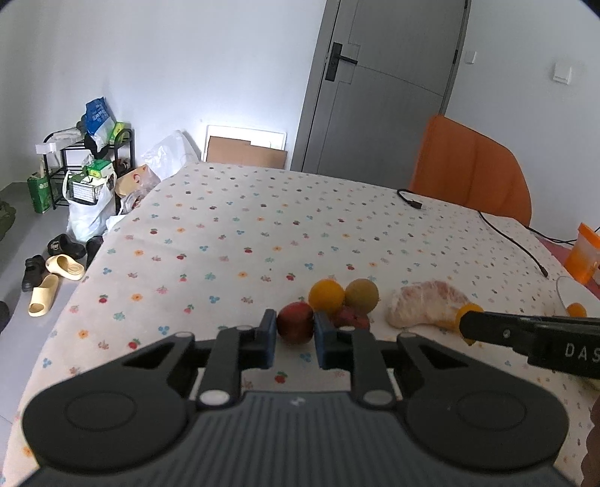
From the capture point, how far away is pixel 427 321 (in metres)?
0.20

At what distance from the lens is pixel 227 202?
0.30 m

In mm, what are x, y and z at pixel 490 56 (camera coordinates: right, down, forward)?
(1049, -1055, 957)

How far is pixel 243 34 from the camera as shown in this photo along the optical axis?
114.5 cm

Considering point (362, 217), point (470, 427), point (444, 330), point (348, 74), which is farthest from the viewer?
point (348, 74)

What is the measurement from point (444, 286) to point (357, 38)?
1549mm

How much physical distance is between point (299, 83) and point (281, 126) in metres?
0.28

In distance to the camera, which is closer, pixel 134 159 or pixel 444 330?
pixel 444 330

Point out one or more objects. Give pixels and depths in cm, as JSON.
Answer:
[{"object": "worktop", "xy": [243, 232], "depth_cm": 25.6}, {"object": "red fruit", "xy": [295, 325], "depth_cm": 13.9}]

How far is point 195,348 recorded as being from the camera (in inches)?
3.62

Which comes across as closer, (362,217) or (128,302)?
(128,302)

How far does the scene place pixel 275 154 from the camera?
150.6cm

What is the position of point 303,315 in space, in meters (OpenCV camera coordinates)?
(0.003, 0.034, 0.141)

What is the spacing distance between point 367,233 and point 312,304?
14.4cm

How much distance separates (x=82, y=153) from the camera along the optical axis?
4.076ft

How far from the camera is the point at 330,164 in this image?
1.62 meters

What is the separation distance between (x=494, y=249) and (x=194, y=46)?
1619mm

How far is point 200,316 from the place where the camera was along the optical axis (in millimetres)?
168
